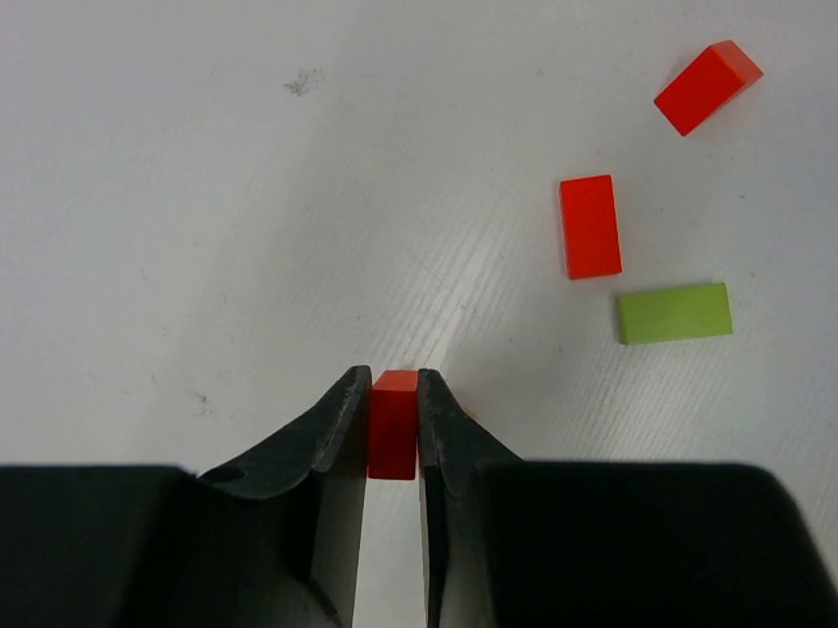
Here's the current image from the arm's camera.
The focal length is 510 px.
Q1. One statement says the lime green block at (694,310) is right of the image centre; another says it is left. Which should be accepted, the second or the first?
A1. the first

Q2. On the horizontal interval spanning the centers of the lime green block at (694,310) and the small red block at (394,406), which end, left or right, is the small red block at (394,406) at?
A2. left

